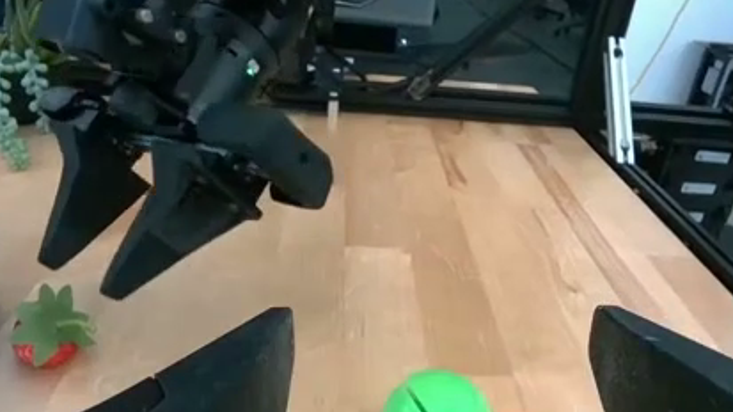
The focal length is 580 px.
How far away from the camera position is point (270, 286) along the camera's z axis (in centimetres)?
36.5

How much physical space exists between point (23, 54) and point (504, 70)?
54.6 cm

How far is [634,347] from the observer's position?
86 mm

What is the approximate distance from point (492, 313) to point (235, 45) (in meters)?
0.217

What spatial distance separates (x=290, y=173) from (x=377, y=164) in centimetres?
30.0

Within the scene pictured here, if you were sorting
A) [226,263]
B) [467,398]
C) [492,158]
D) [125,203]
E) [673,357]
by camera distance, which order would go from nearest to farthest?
[673,357], [467,398], [125,203], [226,263], [492,158]

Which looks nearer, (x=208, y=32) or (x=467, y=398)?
(x=467, y=398)

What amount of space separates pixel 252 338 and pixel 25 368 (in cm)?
25.7

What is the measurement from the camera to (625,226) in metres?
0.481

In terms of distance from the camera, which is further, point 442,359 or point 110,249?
point 110,249

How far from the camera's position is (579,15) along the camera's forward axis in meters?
0.676

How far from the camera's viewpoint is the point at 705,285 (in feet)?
1.331

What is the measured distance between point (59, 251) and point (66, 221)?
0.016 meters

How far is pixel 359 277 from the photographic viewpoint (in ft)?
1.254

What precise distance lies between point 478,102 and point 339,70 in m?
0.175

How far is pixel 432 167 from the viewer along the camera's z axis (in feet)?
1.834

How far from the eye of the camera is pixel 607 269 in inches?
16.37

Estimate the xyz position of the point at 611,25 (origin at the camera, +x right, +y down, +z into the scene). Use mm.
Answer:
(275, -201, 641)

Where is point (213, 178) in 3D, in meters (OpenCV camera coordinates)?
(-0.072, -0.013, 0.275)

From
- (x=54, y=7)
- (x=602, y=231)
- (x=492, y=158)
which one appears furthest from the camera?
(x=492, y=158)

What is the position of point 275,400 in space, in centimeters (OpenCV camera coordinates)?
(-1.5, 3.3, 9.5)

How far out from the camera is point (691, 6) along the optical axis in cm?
289.3

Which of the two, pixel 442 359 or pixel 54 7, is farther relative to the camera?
pixel 442 359
